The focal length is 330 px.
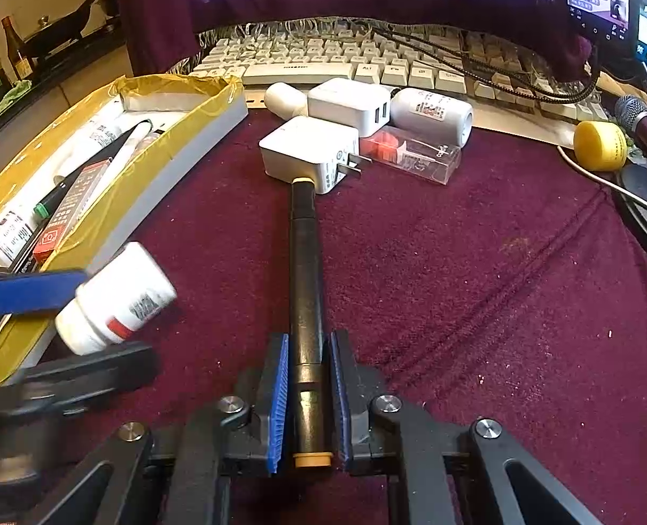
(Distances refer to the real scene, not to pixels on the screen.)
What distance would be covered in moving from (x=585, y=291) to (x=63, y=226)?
0.967ft

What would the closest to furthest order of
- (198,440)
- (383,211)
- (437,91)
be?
(198,440)
(383,211)
(437,91)

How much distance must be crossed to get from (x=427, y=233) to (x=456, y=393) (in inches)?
3.21

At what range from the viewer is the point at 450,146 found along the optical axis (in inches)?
7.36

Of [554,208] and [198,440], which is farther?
[554,208]

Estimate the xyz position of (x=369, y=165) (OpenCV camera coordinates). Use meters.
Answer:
(0.029, -0.061, 0.201)

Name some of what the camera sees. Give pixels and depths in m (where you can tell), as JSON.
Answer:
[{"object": "clear case", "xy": [412, 153]}, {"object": "yellow ball", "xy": [599, 145]}, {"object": "black pen", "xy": [305, 268], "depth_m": 0.138}, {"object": "tray", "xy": [195, 119], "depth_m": 0.202}, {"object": "white charger", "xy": [308, 153], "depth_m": 0.178}, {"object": "keyboard", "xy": [377, 55], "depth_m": 0.262}]

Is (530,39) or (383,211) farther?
(530,39)

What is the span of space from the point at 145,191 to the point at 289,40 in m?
0.239

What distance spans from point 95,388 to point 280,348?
6.1 cm

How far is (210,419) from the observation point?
7.1 centimetres

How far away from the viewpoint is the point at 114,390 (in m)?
0.081

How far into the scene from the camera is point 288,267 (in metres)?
0.158

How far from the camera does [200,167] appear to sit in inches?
8.64

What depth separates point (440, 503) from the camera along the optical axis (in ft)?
0.154

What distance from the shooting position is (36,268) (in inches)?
6.14

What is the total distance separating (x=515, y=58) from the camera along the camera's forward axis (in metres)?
0.238

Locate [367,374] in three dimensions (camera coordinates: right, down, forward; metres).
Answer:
(0.013, 0.034, 0.095)
